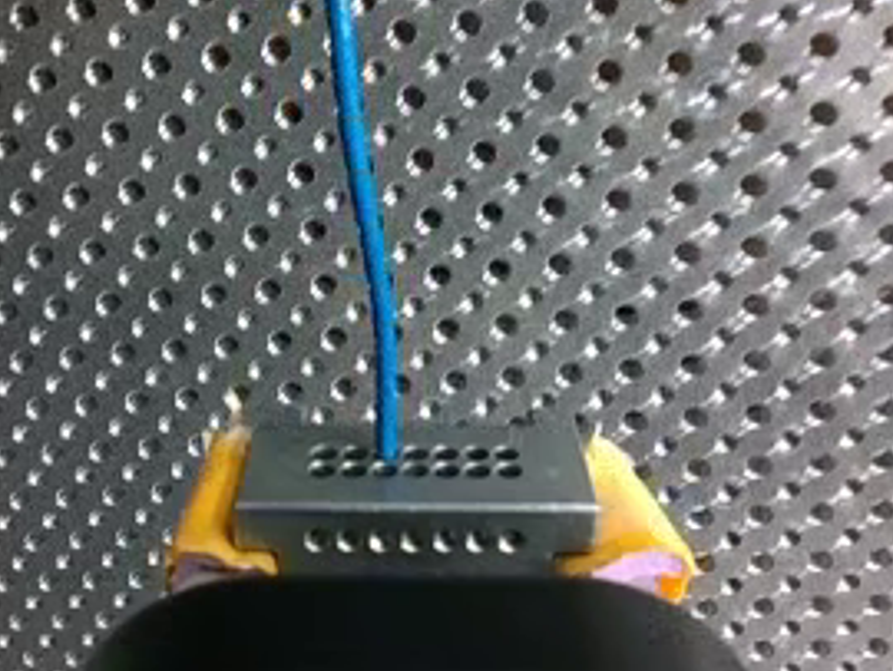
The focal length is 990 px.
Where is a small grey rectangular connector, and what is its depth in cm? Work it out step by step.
Pixel: (477, 507)
Opposite edges: (236, 499), (593, 499)
Apparent size = 593 - 236 = 357 px
Actual size: about 4.2 cm
Depth = focal length * actual size / apparent size = 990 * 4.2 / 357 = 11.6 cm
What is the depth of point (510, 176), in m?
0.32
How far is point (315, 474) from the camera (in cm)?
12.1
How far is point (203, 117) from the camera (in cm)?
32.3
